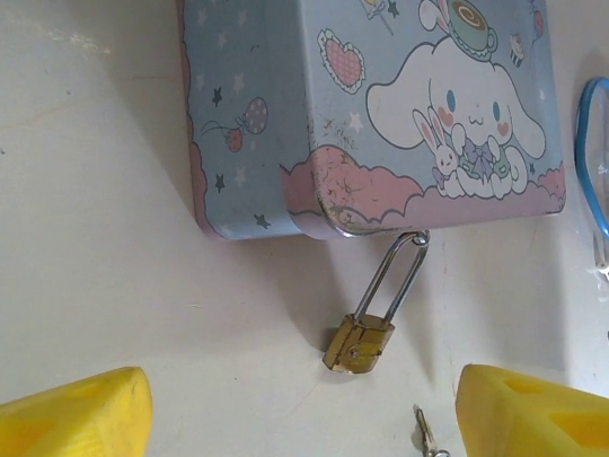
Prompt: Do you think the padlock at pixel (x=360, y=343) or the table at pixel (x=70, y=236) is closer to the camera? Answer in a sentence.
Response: The table is nearer the lens.

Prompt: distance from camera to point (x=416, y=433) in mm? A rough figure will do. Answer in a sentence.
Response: I'd say 252 mm.

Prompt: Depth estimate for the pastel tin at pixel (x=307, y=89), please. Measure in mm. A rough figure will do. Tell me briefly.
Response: Estimated at 118 mm.

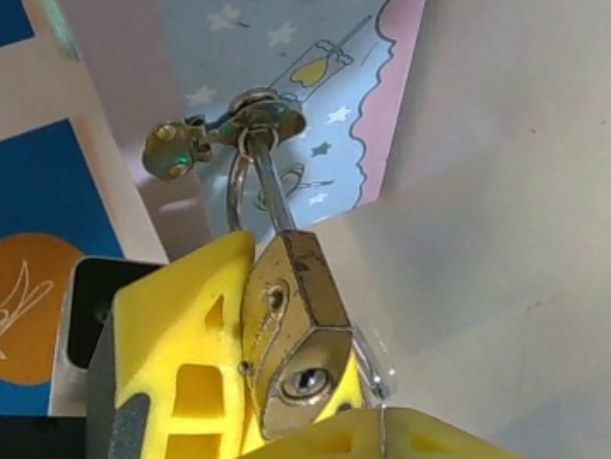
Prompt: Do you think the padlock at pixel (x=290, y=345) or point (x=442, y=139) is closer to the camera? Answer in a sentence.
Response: The padlock at pixel (x=290, y=345) is nearer the lens.

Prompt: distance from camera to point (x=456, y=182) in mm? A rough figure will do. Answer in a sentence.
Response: I'd say 182 mm.

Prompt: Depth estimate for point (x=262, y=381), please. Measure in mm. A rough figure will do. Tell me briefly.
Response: Estimated at 122 mm.

